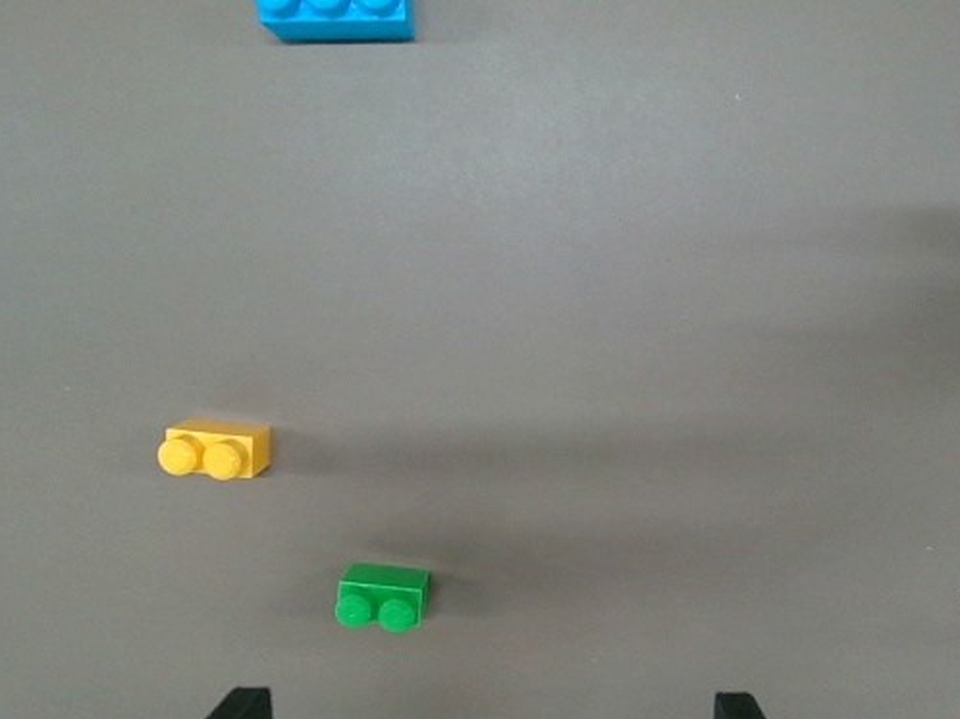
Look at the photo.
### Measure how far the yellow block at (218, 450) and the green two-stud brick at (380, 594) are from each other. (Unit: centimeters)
approx 15.7 centimeters

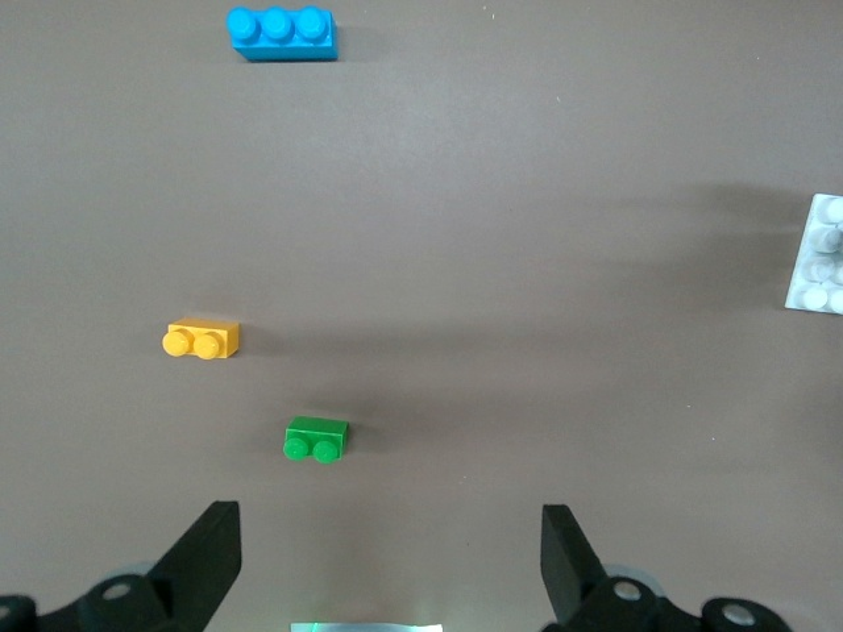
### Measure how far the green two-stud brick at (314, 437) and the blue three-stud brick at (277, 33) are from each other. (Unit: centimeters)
approx 40.3 centimeters

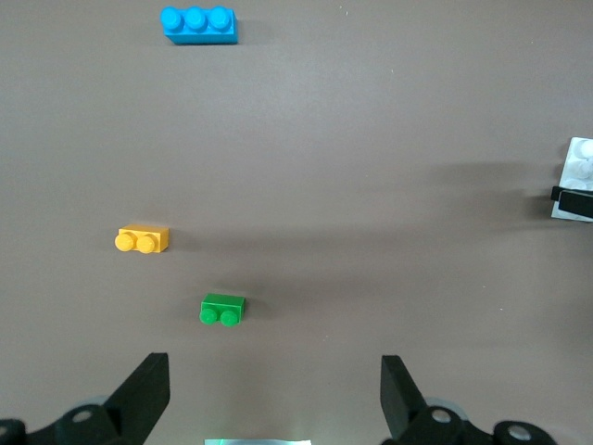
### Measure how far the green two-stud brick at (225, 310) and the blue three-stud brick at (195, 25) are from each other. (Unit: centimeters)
approx 40.5 centimeters

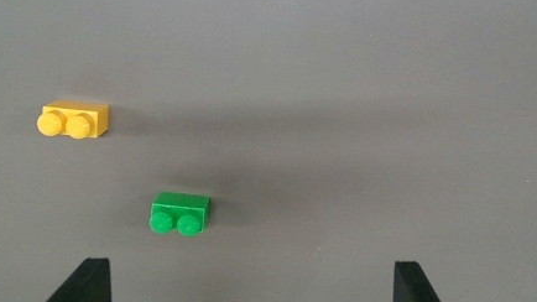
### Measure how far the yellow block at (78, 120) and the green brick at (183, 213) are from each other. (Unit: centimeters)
approx 16.0 centimeters

